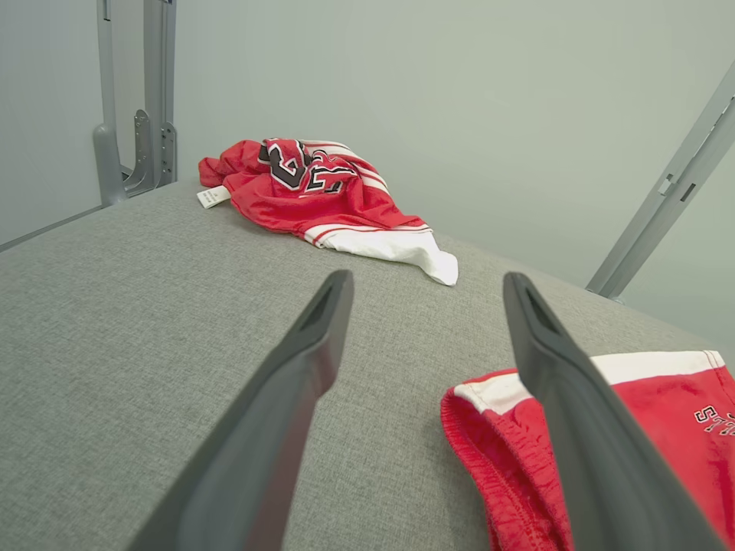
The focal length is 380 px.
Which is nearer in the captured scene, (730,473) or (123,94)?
(730,473)

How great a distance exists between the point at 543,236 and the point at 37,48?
2.912ft

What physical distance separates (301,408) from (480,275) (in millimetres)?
344

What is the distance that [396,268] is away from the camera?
1.178 ft

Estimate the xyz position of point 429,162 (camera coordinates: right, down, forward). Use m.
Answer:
(0.120, -0.219, 0.707)

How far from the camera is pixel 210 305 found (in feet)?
0.90

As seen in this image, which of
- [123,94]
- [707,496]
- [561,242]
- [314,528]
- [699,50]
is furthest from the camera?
[123,94]

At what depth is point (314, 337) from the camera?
83 millimetres

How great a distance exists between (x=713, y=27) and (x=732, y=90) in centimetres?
10.4

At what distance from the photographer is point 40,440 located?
0.19 meters

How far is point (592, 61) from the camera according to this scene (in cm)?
54.1

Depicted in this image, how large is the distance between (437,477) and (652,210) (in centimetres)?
67.3

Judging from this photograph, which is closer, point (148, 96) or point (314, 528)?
point (314, 528)

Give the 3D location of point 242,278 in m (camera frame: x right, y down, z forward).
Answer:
(-0.096, 0.002, 0.305)

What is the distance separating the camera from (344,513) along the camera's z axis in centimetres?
18.8

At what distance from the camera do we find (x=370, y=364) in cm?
25.9

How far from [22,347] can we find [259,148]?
0.790 ft

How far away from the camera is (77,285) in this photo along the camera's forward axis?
0.889 ft

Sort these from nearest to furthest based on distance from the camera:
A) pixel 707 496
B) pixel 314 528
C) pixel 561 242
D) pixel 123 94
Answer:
pixel 314 528 → pixel 707 496 → pixel 561 242 → pixel 123 94

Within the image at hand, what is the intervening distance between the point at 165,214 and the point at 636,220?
737 millimetres

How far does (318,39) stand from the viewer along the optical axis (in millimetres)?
665

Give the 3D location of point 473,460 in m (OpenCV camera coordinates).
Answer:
(0.057, 0.099, 0.198)

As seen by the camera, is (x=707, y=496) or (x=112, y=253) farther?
(x=112, y=253)
